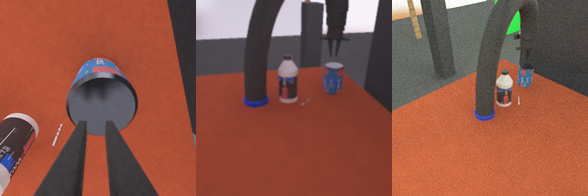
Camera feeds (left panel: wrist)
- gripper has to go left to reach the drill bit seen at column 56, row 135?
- Yes.
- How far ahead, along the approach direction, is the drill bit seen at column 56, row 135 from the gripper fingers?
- 139mm.
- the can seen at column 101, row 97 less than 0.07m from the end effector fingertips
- Yes.
